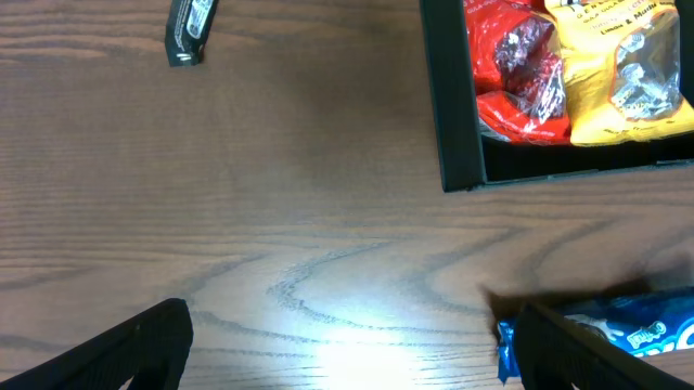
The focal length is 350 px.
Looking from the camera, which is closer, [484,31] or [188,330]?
[188,330]

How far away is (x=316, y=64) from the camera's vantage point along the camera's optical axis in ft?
0.989

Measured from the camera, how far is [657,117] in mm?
242

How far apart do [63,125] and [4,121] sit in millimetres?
48

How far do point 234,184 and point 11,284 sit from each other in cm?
20.3

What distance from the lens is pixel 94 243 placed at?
0.293m

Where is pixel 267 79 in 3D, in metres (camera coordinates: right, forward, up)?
(-0.070, 0.300, 0.100)

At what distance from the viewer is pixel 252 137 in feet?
0.980

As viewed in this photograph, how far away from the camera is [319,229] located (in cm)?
29.7

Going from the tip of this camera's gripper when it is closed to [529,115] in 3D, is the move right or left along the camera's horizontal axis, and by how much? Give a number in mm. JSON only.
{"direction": "right", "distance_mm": 126}

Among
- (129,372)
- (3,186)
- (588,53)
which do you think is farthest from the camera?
(3,186)

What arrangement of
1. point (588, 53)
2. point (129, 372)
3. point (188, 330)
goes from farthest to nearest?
point (588, 53)
point (188, 330)
point (129, 372)

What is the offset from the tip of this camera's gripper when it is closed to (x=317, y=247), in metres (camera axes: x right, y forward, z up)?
(-0.026, 0.202, -0.010)

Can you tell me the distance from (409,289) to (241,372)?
157mm

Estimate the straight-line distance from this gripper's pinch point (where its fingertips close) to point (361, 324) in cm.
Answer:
21.4

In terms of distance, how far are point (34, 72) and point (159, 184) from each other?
14.5cm

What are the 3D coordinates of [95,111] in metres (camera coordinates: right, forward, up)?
(-0.216, 0.297, 0.072)

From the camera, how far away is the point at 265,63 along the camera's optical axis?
0.301 metres

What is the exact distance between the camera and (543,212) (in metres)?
0.301

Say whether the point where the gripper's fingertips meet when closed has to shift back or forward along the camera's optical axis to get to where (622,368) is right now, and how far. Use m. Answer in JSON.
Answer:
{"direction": "back", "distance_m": 0.037}

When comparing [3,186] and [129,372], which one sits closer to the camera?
[129,372]

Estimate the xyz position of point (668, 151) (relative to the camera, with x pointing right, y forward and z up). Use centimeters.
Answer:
(26.7, 29.2, 3.8)

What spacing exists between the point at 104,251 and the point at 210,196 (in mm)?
100

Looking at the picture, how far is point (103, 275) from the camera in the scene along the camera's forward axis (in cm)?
29.2

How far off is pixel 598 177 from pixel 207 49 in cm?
35.5

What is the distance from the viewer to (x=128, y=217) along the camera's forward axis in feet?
0.966

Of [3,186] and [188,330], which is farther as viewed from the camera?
[3,186]
